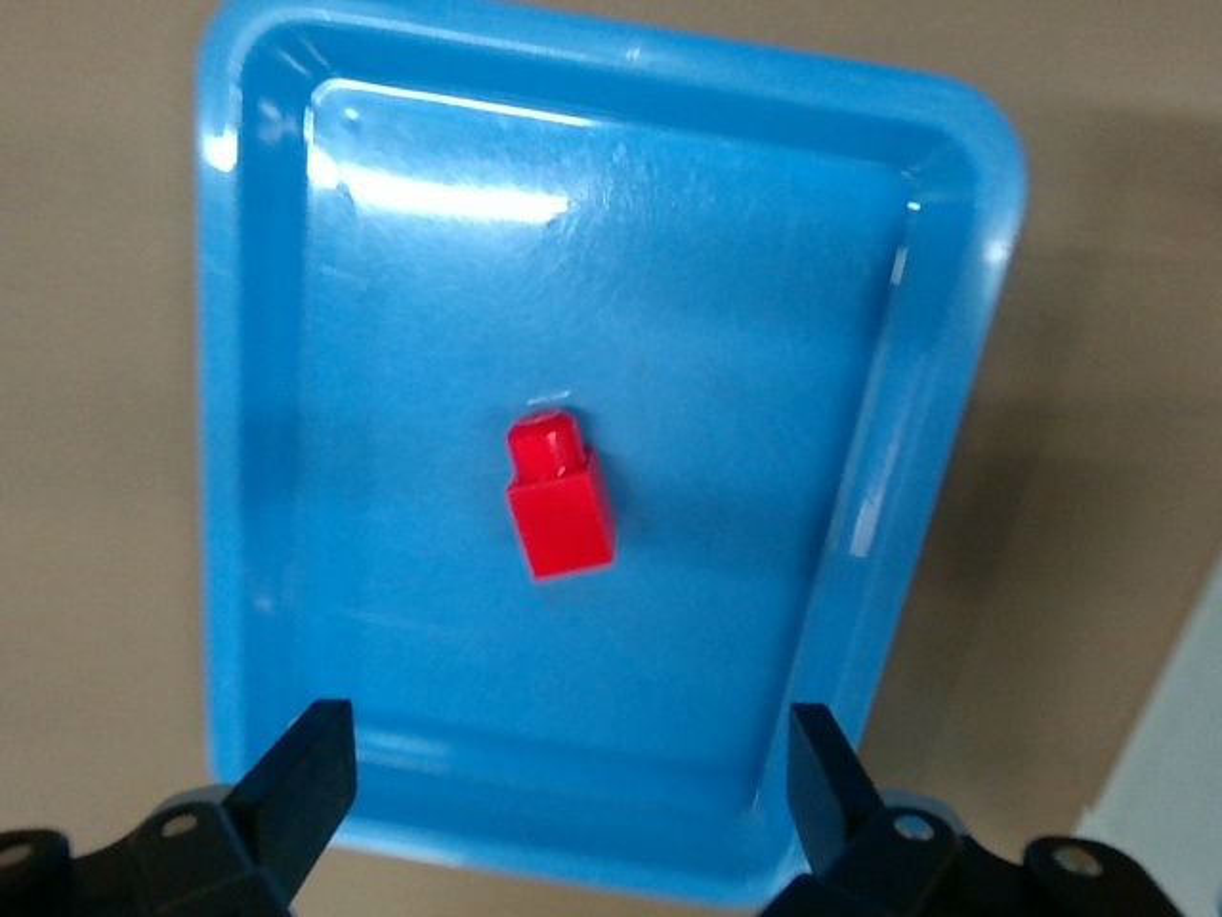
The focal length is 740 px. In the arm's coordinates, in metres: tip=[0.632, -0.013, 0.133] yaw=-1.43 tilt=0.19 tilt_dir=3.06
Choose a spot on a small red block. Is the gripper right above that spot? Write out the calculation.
Small red block: pixel (560, 503)
Spot straight below the gripper: (600, 560)
Error right in the image ≈ -0.013 m
Error up in the image ≈ 0.022 m
Image right, in the arm's axes = (cos(yaw), sin(yaw)) = (cos(-1.43), sin(-1.43)) = (0.140, -0.990)
Image up, in the arm's axes = (-sin(yaw), cos(yaw)) = (0.990, 0.140)
Move = error right * image right + error up * image up = -0.013 * (0.140, -0.990) + 0.022 * (0.990, 0.140) = (0.020, 0.016) m
Goal = tip + move = (0.632, -0.013) + (0.020, 0.016) = (0.652, 0.003) m
Distance to move = sqrt(0.020^2 + 0.016^2) = 0.026 m
Lined up (within 0.02 m)? 0.026 >= 0.02, so no
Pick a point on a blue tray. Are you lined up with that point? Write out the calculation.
Blue tray: pixel (230, 478)
Spot straight below the gripper: (600, 560)
Error right in the image ≈ -0.134 m
Error up in the image ≈ 0.031 m
Image right, in the arm's axes = (cos(yaw), sin(yaw)) = (cos(-1.43), sin(-1.43)) = (0.140, -0.990)
Image up, in the arm's axes = (-sin(yaw), cos(yaw)) = (0.990, 0.140)
Move = error right * image right + error up * image up = -0.134 * (0.140, -0.990) + 0.031 * (0.990, 0.140) = (0.012, 0.137) m
Goal = tip + move = (0.632, -0.013) + (0.012, 0.137) = (0.644, 0.124) m
Distance to move = sqrt(0.012^2 + 0.137^2) = 0.138 m
Lined up (within 0.02 m)? 0.138 >= 0.02, so no
